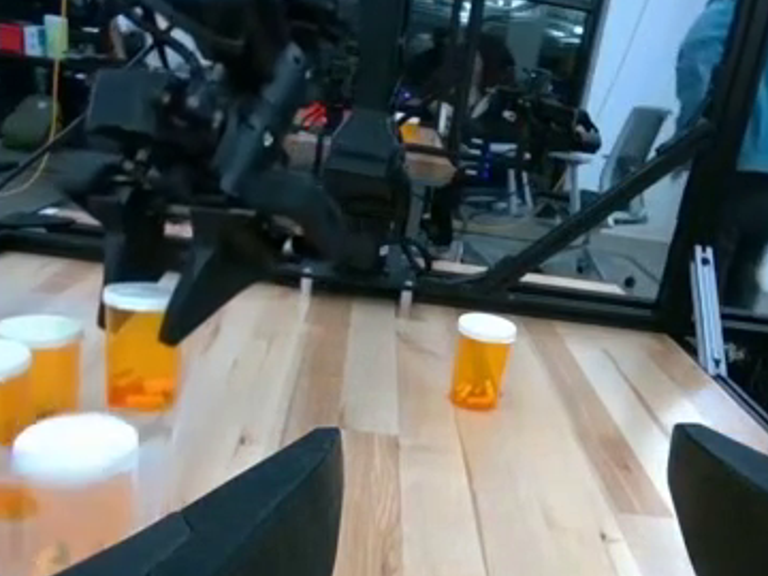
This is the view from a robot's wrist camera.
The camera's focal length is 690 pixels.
required lateral move for the round white cap at (77,446):
left
